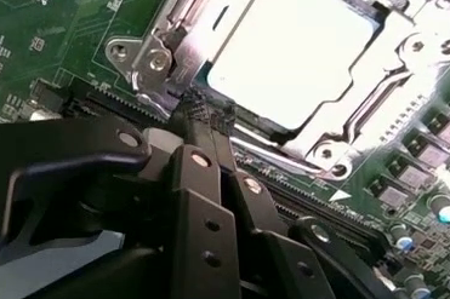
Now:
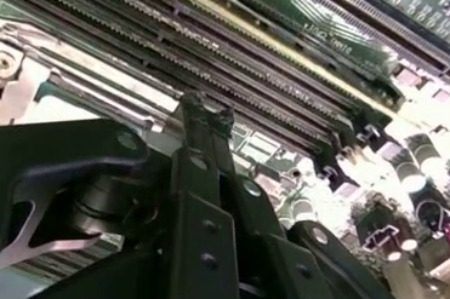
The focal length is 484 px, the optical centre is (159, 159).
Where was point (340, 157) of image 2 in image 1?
out of view
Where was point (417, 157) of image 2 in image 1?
out of view
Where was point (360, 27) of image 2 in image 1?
out of view
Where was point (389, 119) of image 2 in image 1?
out of view
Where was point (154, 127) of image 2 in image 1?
[390, 15]
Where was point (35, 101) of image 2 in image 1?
out of view
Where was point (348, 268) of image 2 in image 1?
on the gripper
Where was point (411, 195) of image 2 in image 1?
out of view
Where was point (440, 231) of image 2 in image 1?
out of view
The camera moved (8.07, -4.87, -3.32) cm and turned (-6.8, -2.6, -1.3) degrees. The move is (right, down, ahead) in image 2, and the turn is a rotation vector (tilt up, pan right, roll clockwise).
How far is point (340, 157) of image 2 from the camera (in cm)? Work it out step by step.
Same point in image 1: out of view, so can't triangulate
Depth by eye ~ 16.2 cm
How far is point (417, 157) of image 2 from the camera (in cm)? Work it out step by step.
Same point in image 1: out of view, so can't triangulate
Depth by eye ~ 17.2 cm
